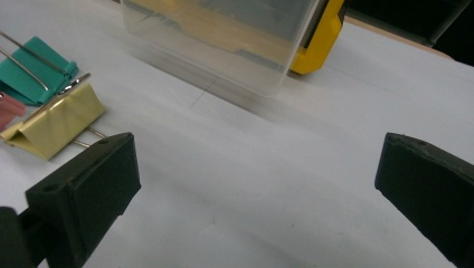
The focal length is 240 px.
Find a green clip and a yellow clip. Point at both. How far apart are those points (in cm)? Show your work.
Green clip: at (36, 69), depth ≈ 14.2 cm
Yellow clip: at (55, 122), depth ≈ 11.9 cm
Gap across the image ≈ 4.3 cm
Depth gap = 14.2 - 11.9 = 2.3 cm
Straight-line distance = √(gap across the image² + depth gap²) = √(4.3² + 2.3²) = 4.9 cm
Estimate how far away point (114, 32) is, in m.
0.21
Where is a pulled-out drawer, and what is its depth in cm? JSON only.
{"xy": [224, 38], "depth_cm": 13.8}
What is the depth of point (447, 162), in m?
0.07
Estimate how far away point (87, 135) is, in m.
0.14
